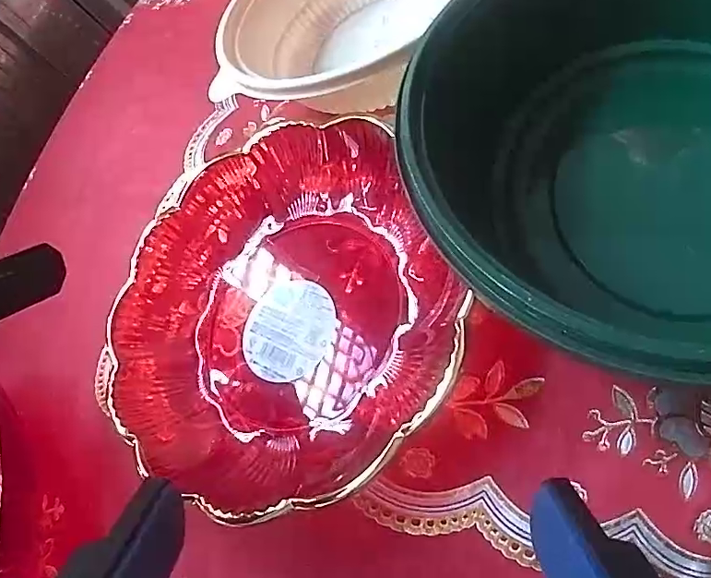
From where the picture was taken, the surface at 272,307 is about 24.0 centimeters away.
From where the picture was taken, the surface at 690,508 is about 13.8 centimeters away.
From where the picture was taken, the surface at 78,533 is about 24.0 centimeters away.
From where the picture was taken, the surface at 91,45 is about 66.3 centimeters away.
